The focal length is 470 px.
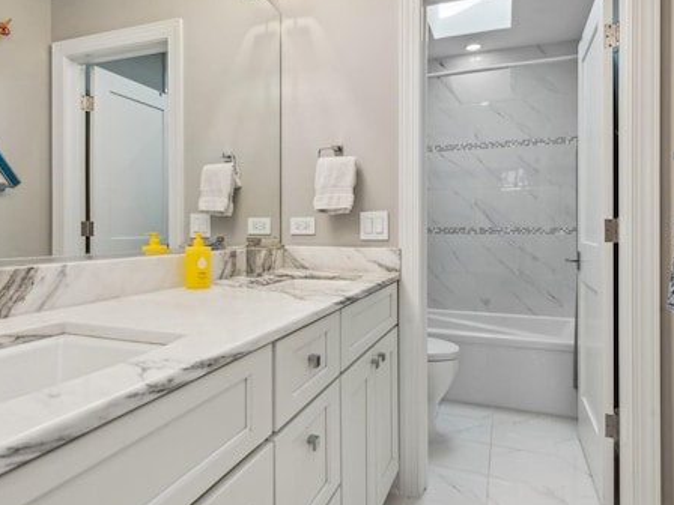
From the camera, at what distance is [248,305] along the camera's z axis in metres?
1.12

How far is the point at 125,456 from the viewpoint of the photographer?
20.9 inches

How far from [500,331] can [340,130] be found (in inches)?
73.5

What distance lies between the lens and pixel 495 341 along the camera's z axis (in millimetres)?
2668

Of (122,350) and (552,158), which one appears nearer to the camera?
(122,350)

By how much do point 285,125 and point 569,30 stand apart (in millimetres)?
2159

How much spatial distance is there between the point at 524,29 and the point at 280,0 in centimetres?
177

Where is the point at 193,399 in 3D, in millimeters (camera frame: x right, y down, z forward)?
(-194, 197, 638)

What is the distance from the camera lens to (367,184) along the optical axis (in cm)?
189

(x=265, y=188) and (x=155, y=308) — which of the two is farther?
(x=265, y=188)

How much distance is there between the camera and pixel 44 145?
107cm

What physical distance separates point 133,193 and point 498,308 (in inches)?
110

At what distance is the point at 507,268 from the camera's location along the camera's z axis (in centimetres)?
342

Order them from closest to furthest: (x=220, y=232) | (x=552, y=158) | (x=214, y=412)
(x=214, y=412)
(x=220, y=232)
(x=552, y=158)

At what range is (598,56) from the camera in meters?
1.82

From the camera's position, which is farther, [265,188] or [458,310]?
[458,310]

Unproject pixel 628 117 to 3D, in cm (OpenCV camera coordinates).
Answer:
(97, -45, 158)

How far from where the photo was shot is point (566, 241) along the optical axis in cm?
327

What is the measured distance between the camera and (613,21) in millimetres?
1702

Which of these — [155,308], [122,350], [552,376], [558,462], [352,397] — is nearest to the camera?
[122,350]

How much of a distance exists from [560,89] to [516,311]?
157cm

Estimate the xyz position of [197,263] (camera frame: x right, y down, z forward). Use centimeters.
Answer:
(-43, 3, 145)

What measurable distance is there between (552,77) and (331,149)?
7.08 ft
